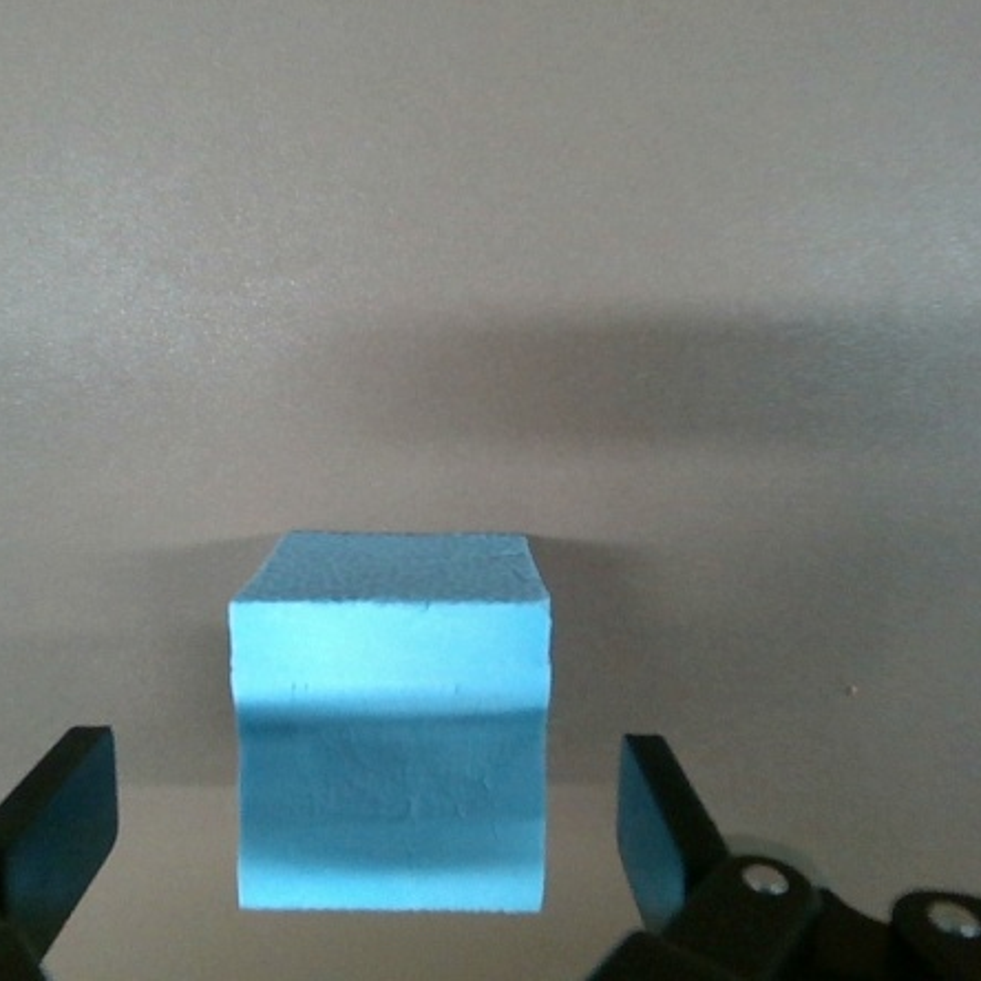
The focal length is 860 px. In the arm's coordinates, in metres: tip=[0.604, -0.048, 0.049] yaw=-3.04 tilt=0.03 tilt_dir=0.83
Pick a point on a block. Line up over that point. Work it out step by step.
Block: at (392, 739)
Where the gripper would land: (368, 784)
Offset right in the picture ≈ 0.006 m
Offset up in the picture ≈ 0.017 m
Picture right, in the arm's axes = (cos(yaw), sin(yaw)) = (cos(-3.04), sin(-3.04)) = (-0.995, -0.101)
Picture up, in the arm's axes = (-sin(yaw), cos(yaw)) = (0.101, -0.995)
Move = offset right · picture right + offset up · picture up = 0.006 · (-0.995, -0.101) + 0.017 · (0.101, -0.995) = (-0.004, -0.018) m
Goal = tip + move = (0.604, -0.048) + (-0.004, -0.018) = (0.600, -0.066) m
Length of the move = √((-0.004)² + (-0.018)²) = 0.018 m
Lined up to begin with (within 0.02 m)? 0.018 < 0.02, so yes
